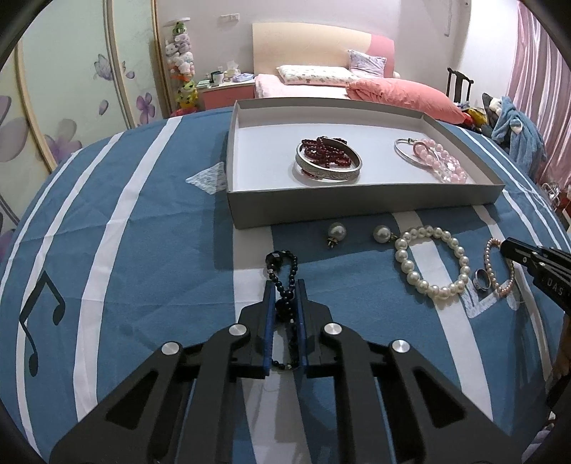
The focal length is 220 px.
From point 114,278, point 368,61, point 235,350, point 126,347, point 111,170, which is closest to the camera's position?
point 235,350

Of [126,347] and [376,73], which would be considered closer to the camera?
[126,347]

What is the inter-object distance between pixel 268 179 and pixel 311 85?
5.521 ft

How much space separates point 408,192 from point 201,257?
0.159m

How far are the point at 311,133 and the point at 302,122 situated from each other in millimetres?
32

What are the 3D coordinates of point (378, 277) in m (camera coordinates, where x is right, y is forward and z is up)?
(0.061, 0.133, -0.030)

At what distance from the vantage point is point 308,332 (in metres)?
0.077

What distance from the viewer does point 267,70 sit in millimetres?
1620

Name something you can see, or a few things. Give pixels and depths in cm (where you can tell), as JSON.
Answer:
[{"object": "black bead bracelet", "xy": [285, 282]}, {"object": "grey tray", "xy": [357, 205], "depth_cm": 15.3}]

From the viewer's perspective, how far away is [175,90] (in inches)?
60.53

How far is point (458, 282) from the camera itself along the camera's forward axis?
0.121 m

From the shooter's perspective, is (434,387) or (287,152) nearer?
(434,387)

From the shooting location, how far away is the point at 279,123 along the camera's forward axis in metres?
0.270

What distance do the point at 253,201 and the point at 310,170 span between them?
0.252 ft

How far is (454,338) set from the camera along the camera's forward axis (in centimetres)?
10.1

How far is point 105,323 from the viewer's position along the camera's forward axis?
0.336 feet

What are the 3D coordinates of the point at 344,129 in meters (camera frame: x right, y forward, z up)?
(0.080, 0.268, 0.139)

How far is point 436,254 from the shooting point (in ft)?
0.471
